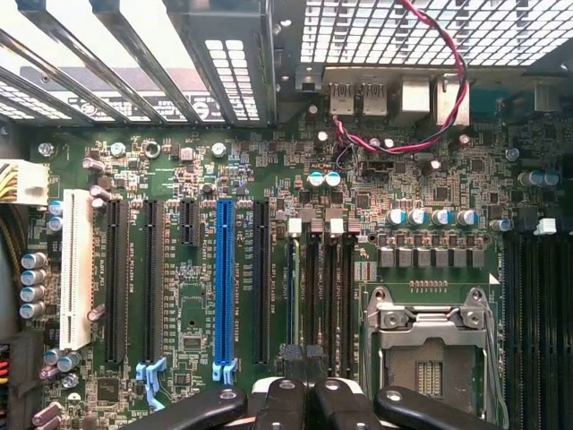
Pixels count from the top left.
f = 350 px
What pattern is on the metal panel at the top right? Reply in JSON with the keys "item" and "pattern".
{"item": "metal panel at the top right", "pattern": "grid of small holes"}

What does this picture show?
It shows the inside of a computer case from above, with a green circuit board full of slots and components and dark gripper fingers at the bottom edge.

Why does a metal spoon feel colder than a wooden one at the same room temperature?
Metal conducts heat away from your hand faster than wood does.

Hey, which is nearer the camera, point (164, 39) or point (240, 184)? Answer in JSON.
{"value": "point (164, 39)"}

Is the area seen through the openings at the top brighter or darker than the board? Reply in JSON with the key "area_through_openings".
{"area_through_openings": "brighter"}

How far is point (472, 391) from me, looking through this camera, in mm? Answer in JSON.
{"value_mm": 198}

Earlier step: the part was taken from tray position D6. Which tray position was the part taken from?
Position D6

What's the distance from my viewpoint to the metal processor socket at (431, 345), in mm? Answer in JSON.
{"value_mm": 198}

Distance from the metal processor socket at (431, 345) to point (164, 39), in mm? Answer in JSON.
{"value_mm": 197}

